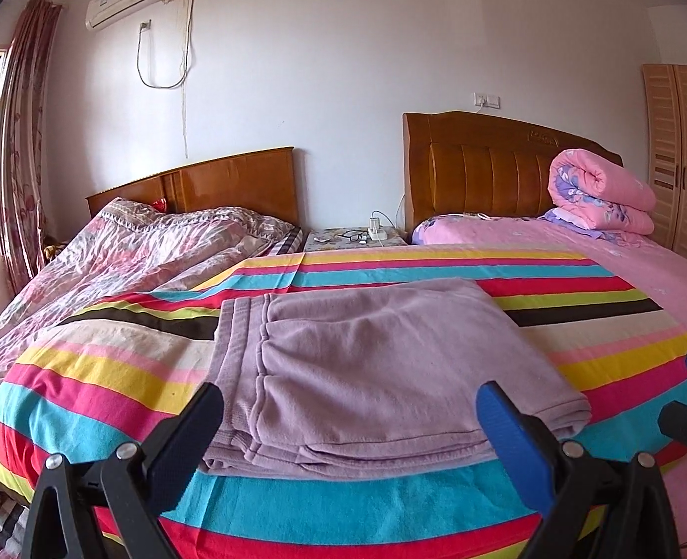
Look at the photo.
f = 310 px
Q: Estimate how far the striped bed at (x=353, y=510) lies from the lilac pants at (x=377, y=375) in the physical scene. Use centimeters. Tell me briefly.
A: About 10.6 centimeters apart.
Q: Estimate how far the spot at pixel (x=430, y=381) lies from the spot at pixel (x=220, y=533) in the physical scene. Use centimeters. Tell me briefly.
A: About 19.4 centimeters apart.
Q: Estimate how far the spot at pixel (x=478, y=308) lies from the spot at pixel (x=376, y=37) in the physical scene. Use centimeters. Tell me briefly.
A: About 175.2 centimeters apart.
